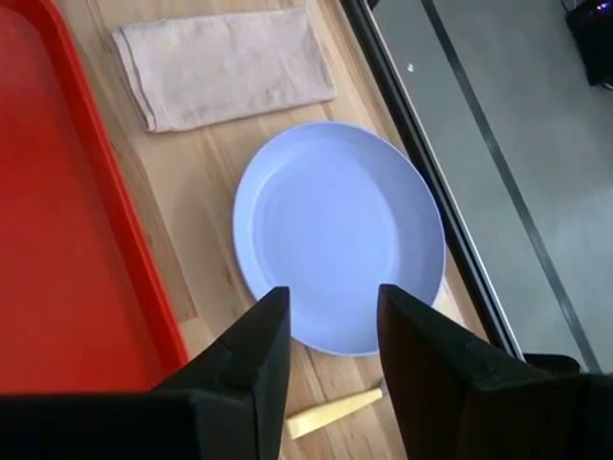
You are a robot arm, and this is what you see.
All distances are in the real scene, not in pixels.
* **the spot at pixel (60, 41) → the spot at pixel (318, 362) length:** 394 mm
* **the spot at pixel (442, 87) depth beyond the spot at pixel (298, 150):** 1542 mm
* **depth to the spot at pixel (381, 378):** 448 mm
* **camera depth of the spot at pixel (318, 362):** 424 mm
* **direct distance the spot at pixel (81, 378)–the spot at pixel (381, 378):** 292 mm
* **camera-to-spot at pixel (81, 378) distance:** 332 mm
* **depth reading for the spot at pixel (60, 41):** 373 mm
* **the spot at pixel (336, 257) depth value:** 460 mm
